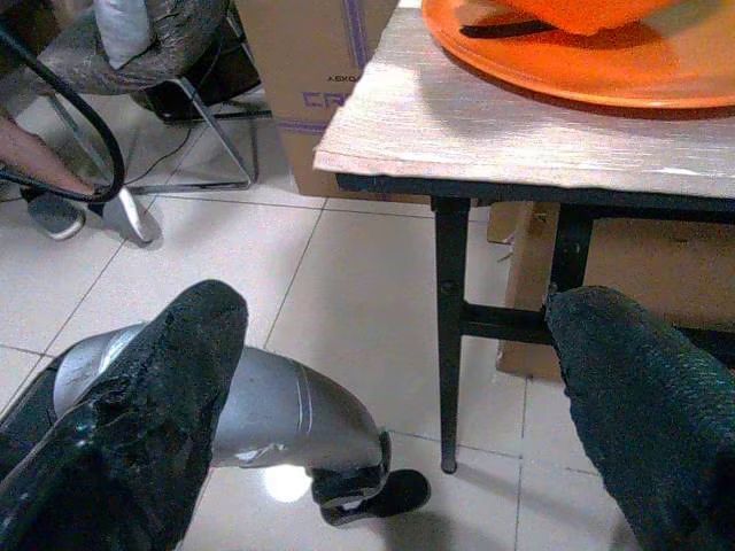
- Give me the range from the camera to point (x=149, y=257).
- 1166 mm
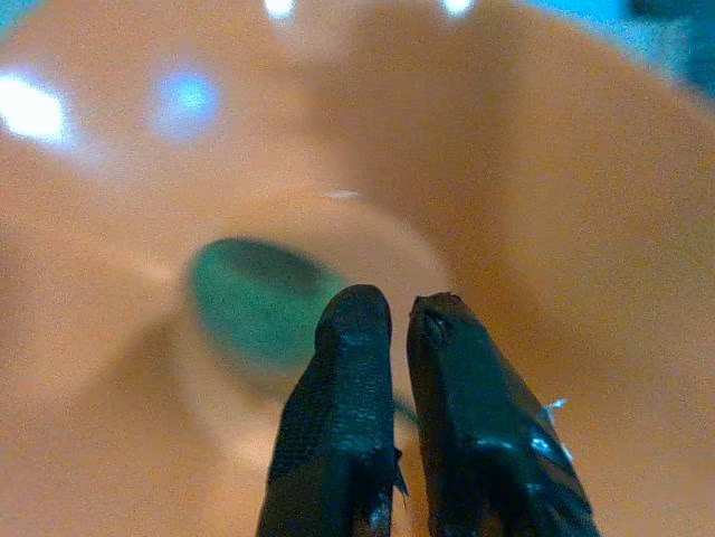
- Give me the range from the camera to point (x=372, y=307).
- 83 mm
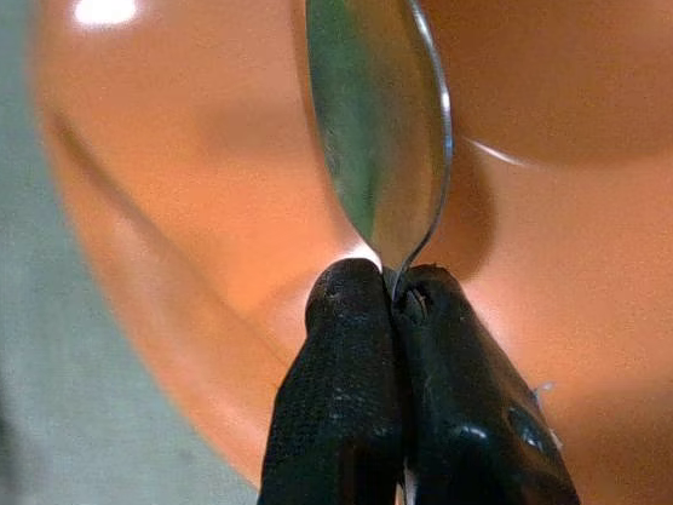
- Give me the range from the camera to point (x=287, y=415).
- 64 mm
